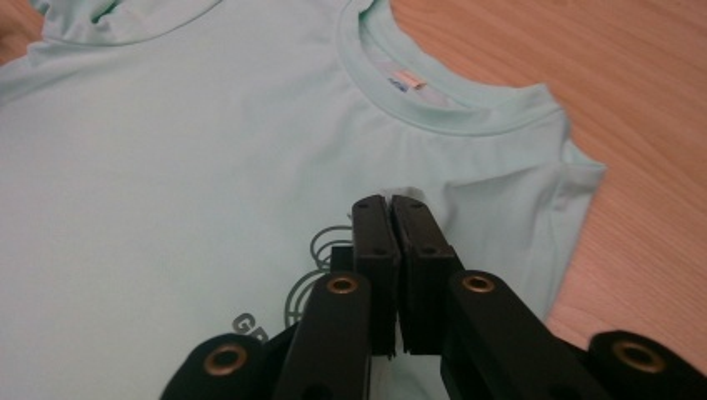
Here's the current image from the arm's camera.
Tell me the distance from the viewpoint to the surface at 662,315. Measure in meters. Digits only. 0.156
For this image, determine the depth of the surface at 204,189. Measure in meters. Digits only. 0.181
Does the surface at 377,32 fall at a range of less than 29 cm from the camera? Yes.
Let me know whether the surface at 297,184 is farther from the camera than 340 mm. No.
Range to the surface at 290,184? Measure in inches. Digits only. 7.2
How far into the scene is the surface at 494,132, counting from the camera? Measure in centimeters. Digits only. 19.5
